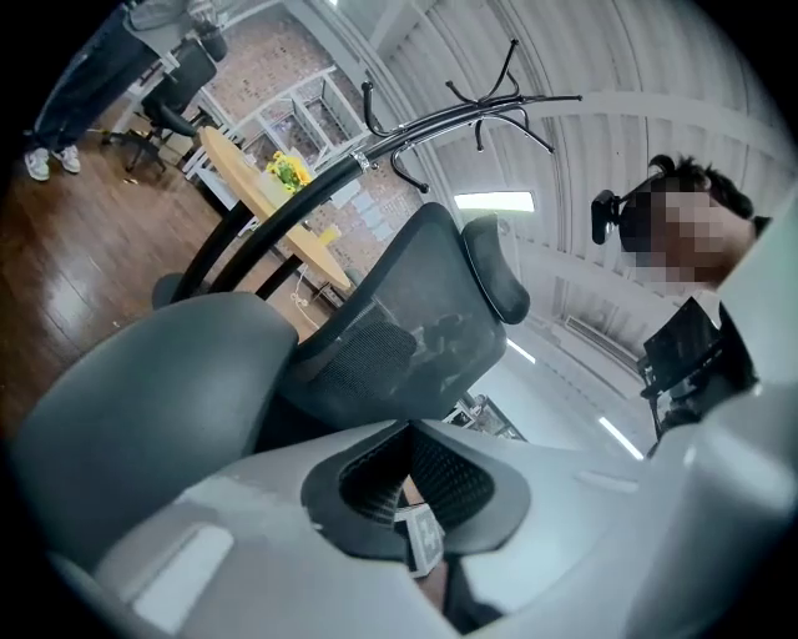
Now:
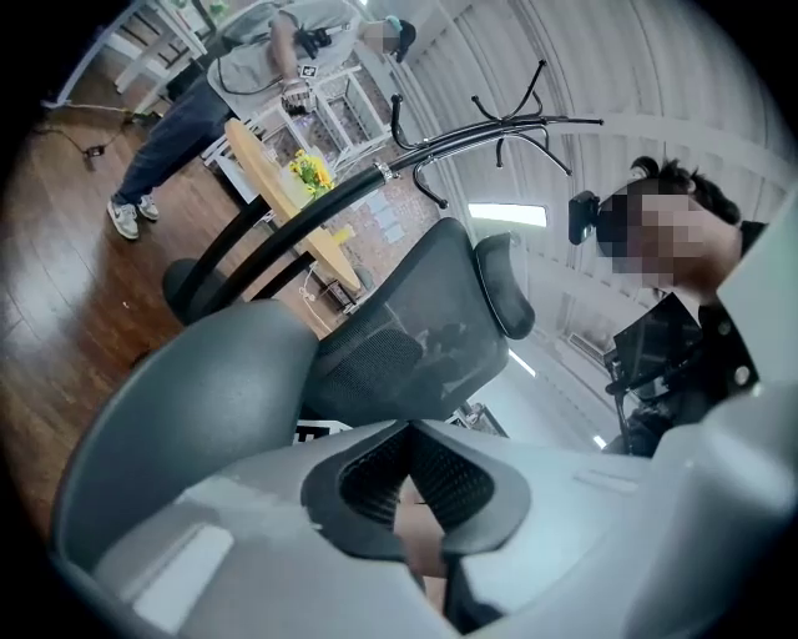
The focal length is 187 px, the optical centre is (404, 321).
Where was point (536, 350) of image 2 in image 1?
[534, 336]
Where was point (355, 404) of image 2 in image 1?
[349, 403]
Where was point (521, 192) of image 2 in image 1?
[506, 179]
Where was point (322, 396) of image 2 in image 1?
[312, 395]
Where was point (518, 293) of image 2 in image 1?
[510, 276]
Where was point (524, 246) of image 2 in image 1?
[513, 233]
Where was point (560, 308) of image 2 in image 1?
[555, 293]
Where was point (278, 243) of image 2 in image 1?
[258, 243]
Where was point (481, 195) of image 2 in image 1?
[467, 185]
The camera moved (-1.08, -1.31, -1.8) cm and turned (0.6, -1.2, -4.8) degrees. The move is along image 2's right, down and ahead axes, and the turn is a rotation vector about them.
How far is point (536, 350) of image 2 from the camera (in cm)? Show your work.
Same point in image 1: (534, 336)
Lens distortion: too large to triangulate
Depth by eye ≈ 286.9 cm
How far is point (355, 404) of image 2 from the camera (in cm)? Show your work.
Same point in image 1: (349, 403)
Lens distortion: small
Corrected for the turn = (349, 403) rotated by (-0.6, 1.2, 4.8) degrees = (346, 400)
Disparity in x = 346 - 355 = -9 px, too small to triangulate
Depth by eye ≈ 40.6 cm
